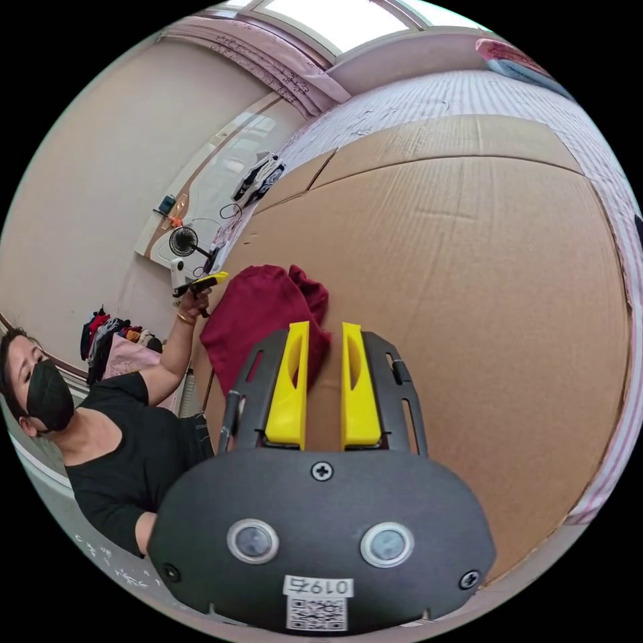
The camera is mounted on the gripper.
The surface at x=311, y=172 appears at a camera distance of 764 mm.
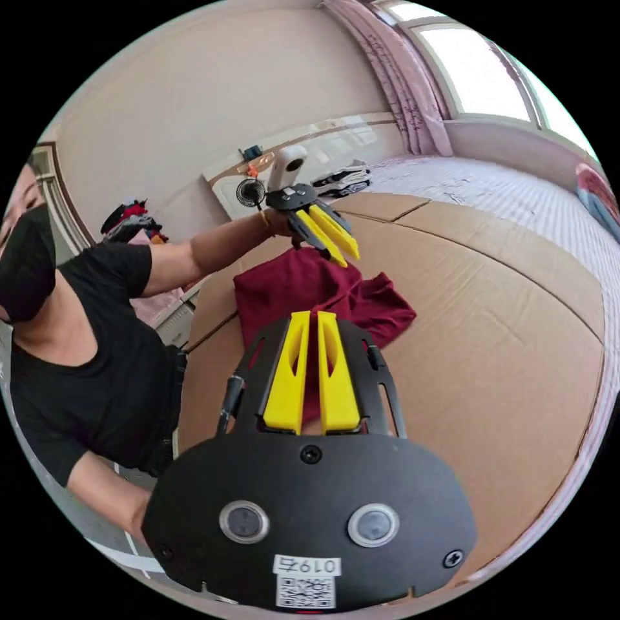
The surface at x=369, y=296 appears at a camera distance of 587 mm.
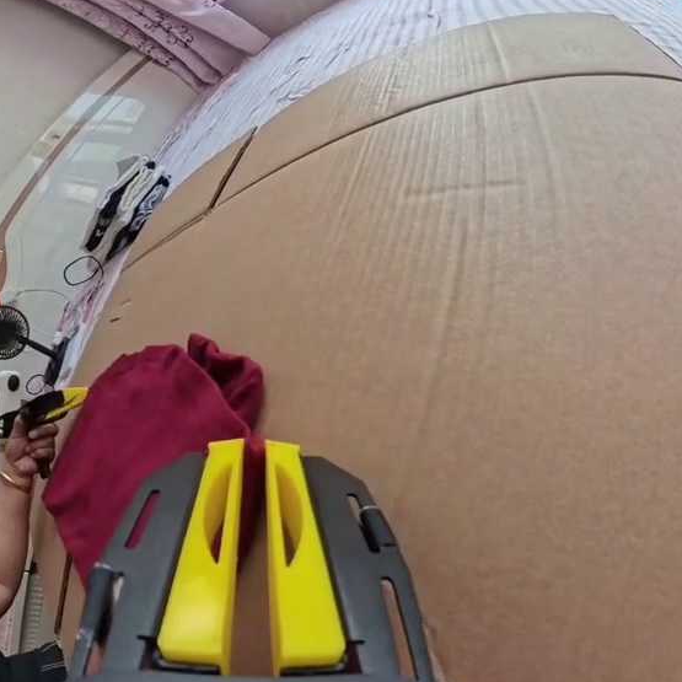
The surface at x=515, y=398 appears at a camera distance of 204 mm.
